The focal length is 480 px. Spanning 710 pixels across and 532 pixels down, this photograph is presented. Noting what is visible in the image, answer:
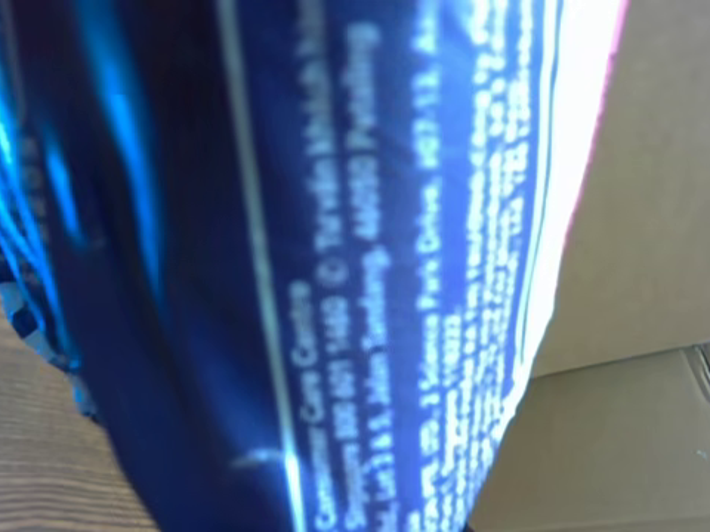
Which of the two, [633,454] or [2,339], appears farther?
[633,454]

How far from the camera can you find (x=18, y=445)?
0.242m

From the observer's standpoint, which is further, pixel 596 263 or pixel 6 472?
pixel 596 263

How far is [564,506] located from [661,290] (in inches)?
14.67

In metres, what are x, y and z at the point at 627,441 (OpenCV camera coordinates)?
(0.395, 0.254, 0.701)

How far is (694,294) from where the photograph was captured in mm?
537

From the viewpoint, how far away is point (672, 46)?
0.798 ft

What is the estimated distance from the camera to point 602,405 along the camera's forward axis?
2.387ft

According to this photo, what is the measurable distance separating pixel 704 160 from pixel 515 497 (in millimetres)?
579

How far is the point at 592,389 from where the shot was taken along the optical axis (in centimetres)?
74.1

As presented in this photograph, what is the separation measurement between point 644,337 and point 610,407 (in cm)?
13.2

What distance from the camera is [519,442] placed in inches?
29.51

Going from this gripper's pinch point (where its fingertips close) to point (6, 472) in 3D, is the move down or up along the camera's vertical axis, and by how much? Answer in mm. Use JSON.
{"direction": "down", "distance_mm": 69}

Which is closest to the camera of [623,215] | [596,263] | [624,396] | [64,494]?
[64,494]

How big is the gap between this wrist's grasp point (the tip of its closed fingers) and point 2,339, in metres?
0.245

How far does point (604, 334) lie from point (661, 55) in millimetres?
461

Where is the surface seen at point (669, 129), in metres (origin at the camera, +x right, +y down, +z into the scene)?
(0.193, -0.084, 0.297)

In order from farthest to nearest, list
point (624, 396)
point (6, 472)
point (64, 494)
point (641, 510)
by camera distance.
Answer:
1. point (624, 396)
2. point (641, 510)
3. point (64, 494)
4. point (6, 472)

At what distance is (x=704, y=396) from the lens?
0.688 metres

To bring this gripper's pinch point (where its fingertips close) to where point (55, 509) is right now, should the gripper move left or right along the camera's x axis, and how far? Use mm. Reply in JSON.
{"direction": "left", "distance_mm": 156}

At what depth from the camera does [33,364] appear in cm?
26.2

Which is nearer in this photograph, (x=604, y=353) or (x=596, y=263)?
(x=596, y=263)

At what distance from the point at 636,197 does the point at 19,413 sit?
0.422 meters

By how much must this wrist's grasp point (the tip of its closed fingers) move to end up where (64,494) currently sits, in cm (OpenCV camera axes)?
(-15.5, 9.0, 16.0)

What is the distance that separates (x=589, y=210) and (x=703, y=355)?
50.3 centimetres

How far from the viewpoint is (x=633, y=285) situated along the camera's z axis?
0.499 metres

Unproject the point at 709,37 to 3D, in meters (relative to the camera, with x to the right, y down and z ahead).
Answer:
(0.177, -0.114, 0.241)
